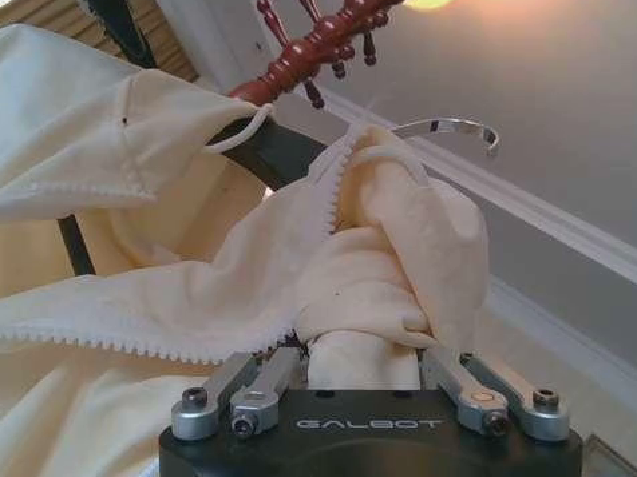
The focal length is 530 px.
Compared with the spot at 605,15, is the spot at 192,19 closer to the camera?
(a) No
(b) Yes
Answer: a
Tell me the distance from the viewpoint to the spot at 572,297.
(a) 4.92 m
(b) 3.29 m
Answer: b
Along the viewing direction, how far away is the spot at 573,177?
(a) 8.64 m
(b) 4.81 m
(c) 1.49 m
(d) 2.68 m
Answer: d
